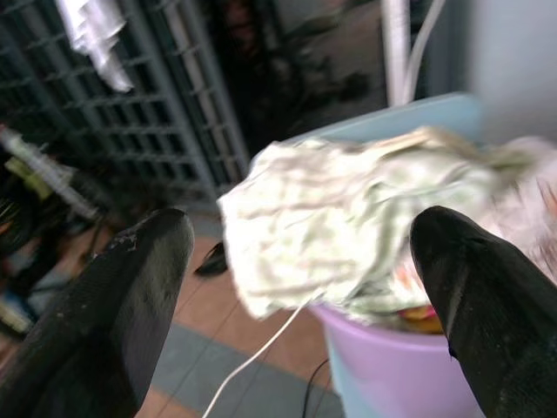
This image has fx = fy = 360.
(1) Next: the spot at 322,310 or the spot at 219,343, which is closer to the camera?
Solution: The spot at 322,310
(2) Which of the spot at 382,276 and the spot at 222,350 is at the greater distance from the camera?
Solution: The spot at 222,350
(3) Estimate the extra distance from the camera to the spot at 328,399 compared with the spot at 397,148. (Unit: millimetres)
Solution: 524 mm
